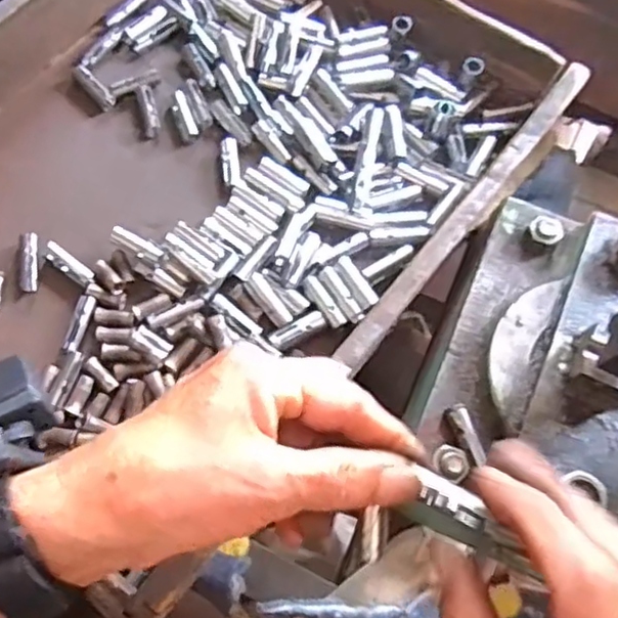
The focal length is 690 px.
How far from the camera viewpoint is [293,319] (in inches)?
17.19

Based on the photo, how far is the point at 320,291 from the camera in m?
0.444

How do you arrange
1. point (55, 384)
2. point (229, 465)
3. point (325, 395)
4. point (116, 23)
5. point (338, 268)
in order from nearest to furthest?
point (229, 465) < point (325, 395) < point (55, 384) < point (338, 268) < point (116, 23)

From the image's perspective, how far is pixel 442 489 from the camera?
272 mm

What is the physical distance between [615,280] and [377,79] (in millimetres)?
209

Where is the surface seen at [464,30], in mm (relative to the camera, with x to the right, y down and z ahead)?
(108, -201, 528)

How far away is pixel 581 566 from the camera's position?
0.217 meters

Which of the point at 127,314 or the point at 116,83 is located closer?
the point at 127,314

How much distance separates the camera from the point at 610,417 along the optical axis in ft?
1.342

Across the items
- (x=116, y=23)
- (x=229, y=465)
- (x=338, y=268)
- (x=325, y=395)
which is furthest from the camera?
(x=116, y=23)

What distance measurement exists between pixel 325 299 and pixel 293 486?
208mm

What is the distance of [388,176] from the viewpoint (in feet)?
1.589

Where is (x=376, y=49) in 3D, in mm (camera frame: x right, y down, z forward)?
(45, -187, 516)

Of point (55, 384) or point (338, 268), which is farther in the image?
point (338, 268)

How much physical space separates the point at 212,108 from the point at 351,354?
21.7cm

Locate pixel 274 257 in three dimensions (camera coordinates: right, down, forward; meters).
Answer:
(-0.023, -0.033, 0.447)

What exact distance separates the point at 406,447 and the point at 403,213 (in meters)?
0.230

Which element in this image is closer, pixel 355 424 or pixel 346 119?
pixel 355 424

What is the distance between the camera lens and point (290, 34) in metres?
0.503

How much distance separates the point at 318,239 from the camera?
0.455 meters

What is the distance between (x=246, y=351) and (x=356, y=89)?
0.300 metres

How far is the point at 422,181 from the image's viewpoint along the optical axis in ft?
1.608

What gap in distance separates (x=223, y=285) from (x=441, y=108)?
18.9 cm
